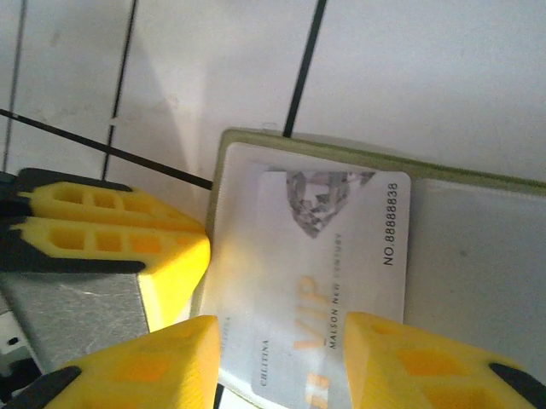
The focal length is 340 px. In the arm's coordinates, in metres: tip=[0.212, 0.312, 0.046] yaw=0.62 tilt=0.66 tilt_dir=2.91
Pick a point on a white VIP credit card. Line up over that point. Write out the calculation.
White VIP credit card: at (328, 273)
Going straight down, the gripper lands at: (315, 307)
Gap right in the image ≈ 0.006 m
Gap up in the image ≈ 0.012 m
Image right, in the arm's axes = (cos(yaw), sin(yaw)) = (cos(0.62), sin(0.62)) = (0.814, 0.581)
Image up, in the arm's axes = (-sin(yaw), cos(yaw)) = (-0.581, 0.814)
Move = gap right × image right + gap up × image up = 0.006 × (0.814, 0.581) + 0.012 × (-0.581, 0.814) = (-0.002, 0.013) m
Target = tip + move = (0.212, 0.312) + (-0.002, 0.013) = (0.210, 0.325) m
Length of the move = √((-0.002)² + 0.013²) = 0.013 m
Lined up before moving (within 0.02 m)? 0.013 < 0.02, so yes
